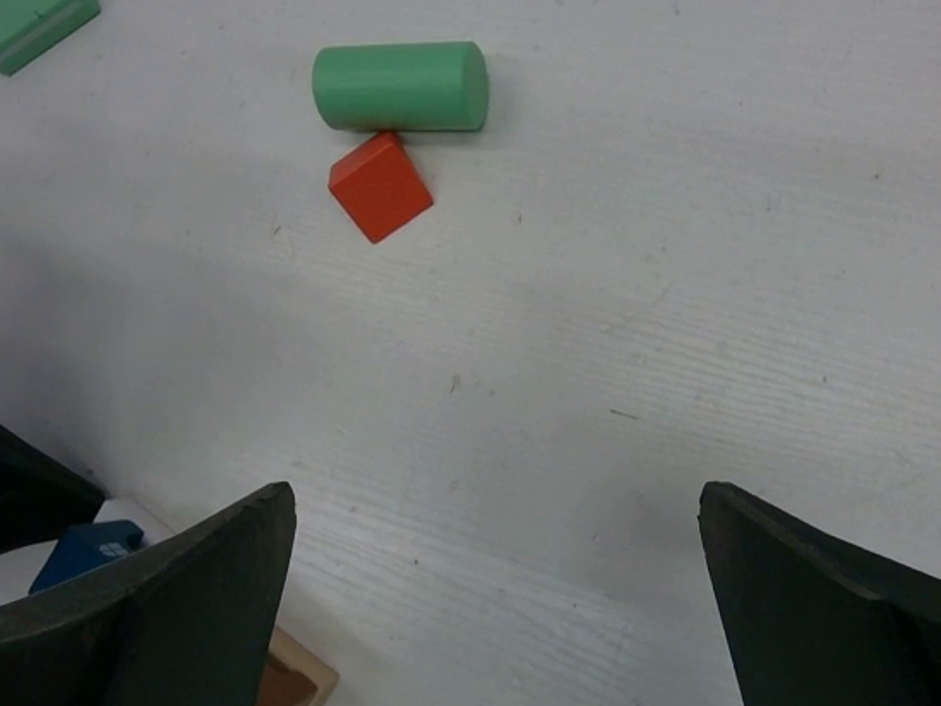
If a vertical crop line were drawn between the blue block at pixel [88, 547] and the cylinder at pixel [377, 84], which side, left or right, should you keep to retain the blue block at pixel [88, 547]? Format: JSON
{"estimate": "left"}
Sweeping your gaze from the left side of the picture, which of the blue block at pixel [88, 547] or the cylinder at pixel [377, 84] would you notice later? Format: JSON
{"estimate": "the cylinder"}
For 'the gripper does not have the red block at pixel [377, 185] on its ___ side' to be accurate in the camera view, which word goes in the blank, left or right? Format: JSON
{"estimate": "right"}
